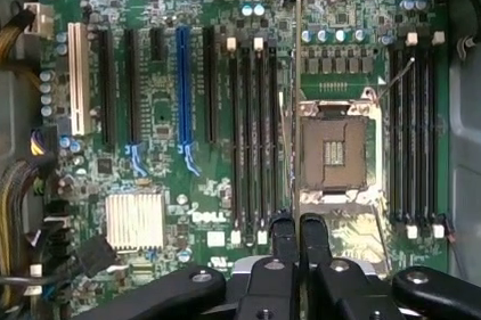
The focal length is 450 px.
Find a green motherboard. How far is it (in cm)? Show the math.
Position in the image: (208, 124)
Endpoints: (58, 146), (446, 101)
Size in the image = √((446 - 58)² + (146 - 101)²) = 391 px
Real size ≈ 30.7 cm
Distance from the camera = focal length · real size / size in the image = 450 · 30.7 / 391 = 35.3 cm
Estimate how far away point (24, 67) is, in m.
0.335
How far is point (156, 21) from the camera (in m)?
0.354
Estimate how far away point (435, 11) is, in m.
0.350
